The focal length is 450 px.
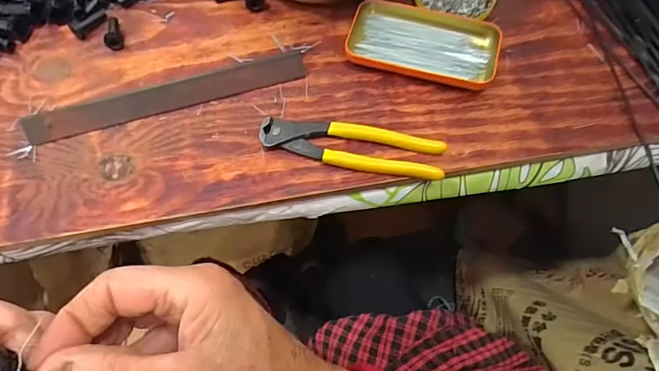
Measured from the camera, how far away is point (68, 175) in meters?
0.41

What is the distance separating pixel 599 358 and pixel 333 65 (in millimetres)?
538

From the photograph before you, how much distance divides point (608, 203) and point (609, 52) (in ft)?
1.51

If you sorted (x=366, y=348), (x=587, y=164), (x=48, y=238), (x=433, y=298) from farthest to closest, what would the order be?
1. (x=433, y=298)
2. (x=366, y=348)
3. (x=587, y=164)
4. (x=48, y=238)

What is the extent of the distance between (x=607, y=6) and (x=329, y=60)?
0.973 ft

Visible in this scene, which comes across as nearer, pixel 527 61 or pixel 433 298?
pixel 527 61

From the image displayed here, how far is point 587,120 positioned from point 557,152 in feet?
0.14

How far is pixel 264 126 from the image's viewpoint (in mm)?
410

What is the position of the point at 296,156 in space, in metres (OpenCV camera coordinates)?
(-0.030, -0.026, 0.412)

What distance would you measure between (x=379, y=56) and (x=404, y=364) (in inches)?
12.78

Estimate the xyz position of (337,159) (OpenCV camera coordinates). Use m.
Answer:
(0.008, -0.023, 0.402)

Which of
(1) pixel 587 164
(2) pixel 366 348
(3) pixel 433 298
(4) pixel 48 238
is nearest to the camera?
(4) pixel 48 238

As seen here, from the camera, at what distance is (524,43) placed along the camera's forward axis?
1.507 ft

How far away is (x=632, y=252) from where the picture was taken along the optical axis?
525 mm

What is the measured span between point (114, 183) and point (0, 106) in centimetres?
15.6

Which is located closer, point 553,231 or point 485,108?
point 485,108

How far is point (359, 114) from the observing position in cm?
43.3

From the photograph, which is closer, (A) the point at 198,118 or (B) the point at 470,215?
(A) the point at 198,118

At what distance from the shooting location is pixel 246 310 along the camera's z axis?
0.20 metres

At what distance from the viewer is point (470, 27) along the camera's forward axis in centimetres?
46.2

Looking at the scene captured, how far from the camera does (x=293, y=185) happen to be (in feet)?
1.31

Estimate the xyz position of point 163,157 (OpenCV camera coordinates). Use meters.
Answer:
(-0.154, -0.026, 0.416)

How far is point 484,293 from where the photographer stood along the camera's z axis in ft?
3.10
